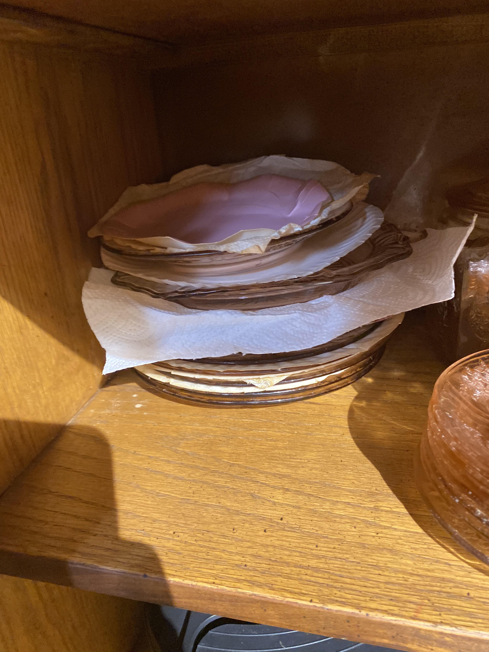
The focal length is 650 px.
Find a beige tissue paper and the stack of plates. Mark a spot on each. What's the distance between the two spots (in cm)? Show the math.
Beige tissue paper: pixel (265, 327), depth ≈ 47.4 cm
Stack of plates: pixel (260, 279), depth ≈ 49.9 cm
Gap in the image plane ≈ 3.7 cm
Depth gap = 49.9 − 47.4 = 2.5 cm
Distance = √(gap in the image plane² + depth gap²) = √(3.7² + 2.5²) = 4.5 cm
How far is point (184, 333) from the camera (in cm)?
47.8
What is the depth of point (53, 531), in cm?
41.5
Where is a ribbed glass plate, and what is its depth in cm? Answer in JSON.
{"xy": [291, 287], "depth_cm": 49.0}
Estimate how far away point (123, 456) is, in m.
0.469
